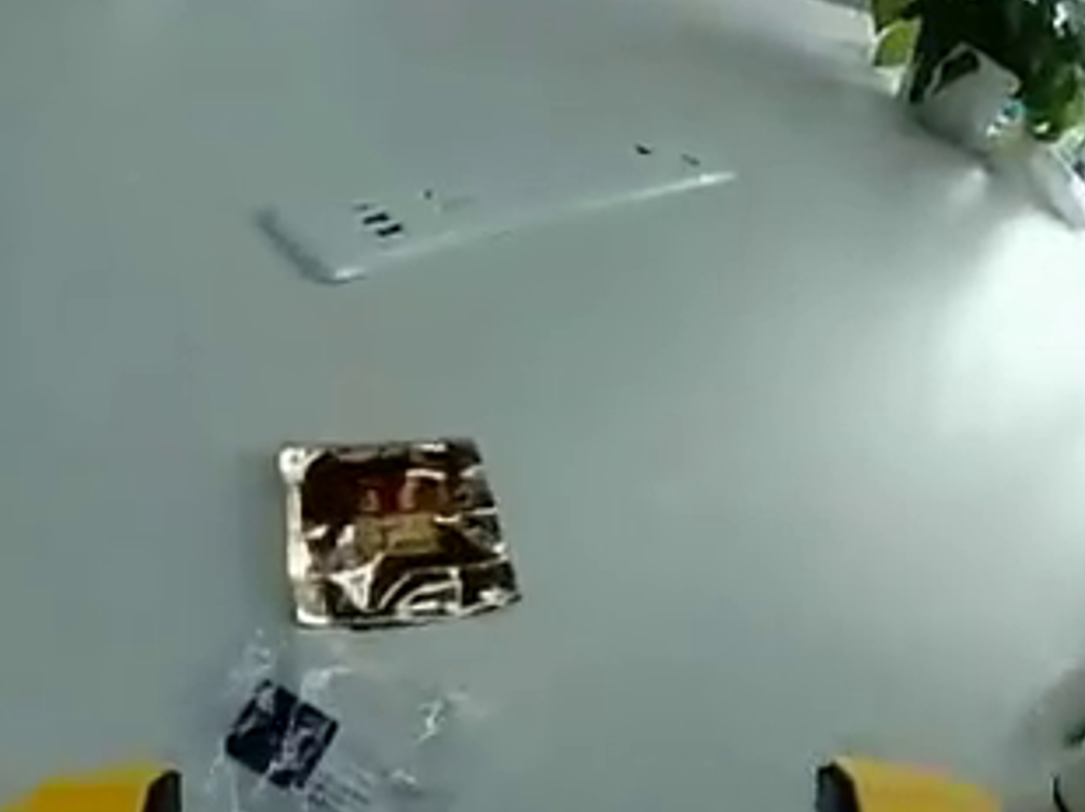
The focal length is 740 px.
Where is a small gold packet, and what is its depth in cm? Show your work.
Position in the image: (397, 544)
Opposite edges: (289, 541), (498, 521)
Size in pixels = √((498 − 289)² + (541 − 521)²) = 210 px
Real size ≈ 6.1 cm
Distance from the camera = focal length × real size / size in pixels = 740 × 6.1 / 210 = 21.5 cm
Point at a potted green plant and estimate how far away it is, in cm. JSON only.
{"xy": [988, 29], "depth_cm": 63.3}
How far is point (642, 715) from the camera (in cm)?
18.9
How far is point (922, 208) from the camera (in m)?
0.526
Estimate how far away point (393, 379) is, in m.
0.249
